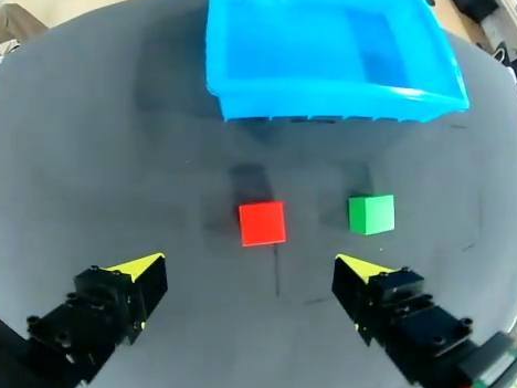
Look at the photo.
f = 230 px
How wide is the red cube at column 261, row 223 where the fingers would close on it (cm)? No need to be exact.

approx. 3cm

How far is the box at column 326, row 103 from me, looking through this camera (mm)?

approx. 158mm

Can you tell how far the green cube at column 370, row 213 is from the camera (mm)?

approx. 160mm

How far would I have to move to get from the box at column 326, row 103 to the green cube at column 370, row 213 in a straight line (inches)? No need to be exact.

approx. 4in

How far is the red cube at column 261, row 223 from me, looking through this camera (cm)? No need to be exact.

approx. 16cm

